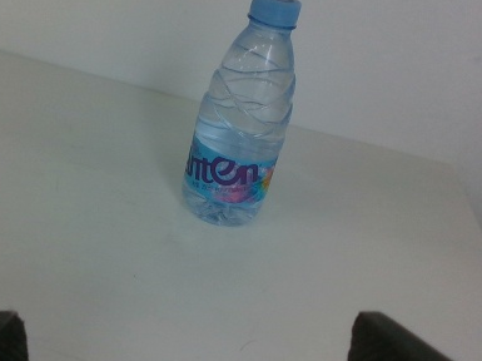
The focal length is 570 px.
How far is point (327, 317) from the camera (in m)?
0.36
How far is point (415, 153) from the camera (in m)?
0.61
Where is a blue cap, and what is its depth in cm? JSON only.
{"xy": [274, 8], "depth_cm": 35.4}
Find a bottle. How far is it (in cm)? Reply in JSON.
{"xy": [246, 104], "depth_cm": 37.7}
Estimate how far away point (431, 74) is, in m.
0.56
